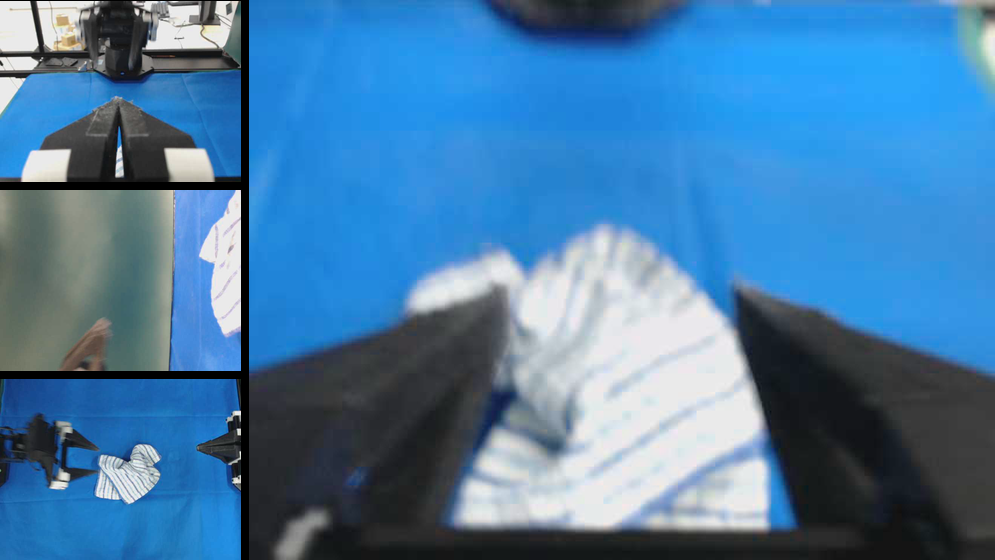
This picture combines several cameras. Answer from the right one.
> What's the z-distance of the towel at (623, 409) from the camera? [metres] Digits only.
0.343
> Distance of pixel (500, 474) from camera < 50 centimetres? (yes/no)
yes
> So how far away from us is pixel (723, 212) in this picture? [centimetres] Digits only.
46.6
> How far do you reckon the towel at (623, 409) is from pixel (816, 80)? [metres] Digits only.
0.345
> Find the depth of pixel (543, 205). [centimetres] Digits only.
46.5
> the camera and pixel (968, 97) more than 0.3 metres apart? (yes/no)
yes
